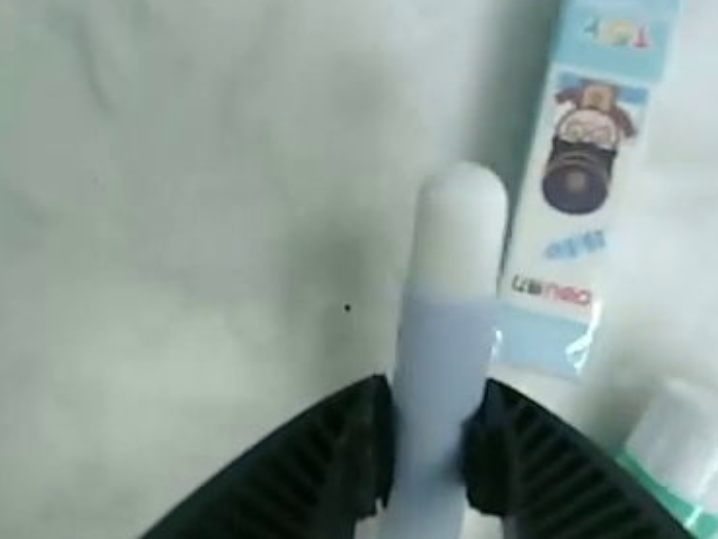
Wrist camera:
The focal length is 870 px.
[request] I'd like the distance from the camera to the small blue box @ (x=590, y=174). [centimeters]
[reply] The small blue box @ (x=590, y=174) sits about 12.9 centimeters away.
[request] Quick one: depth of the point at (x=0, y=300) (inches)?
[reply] About 6.2 inches.
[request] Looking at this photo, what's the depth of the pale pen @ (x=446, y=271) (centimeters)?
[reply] About 11.7 centimeters from the camera.
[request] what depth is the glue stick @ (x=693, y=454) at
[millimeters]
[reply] About 131 millimeters from the camera.
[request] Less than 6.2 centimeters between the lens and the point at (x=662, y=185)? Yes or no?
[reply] no
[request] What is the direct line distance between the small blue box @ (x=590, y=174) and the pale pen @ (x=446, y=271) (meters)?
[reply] The distance is about 0.030 meters.
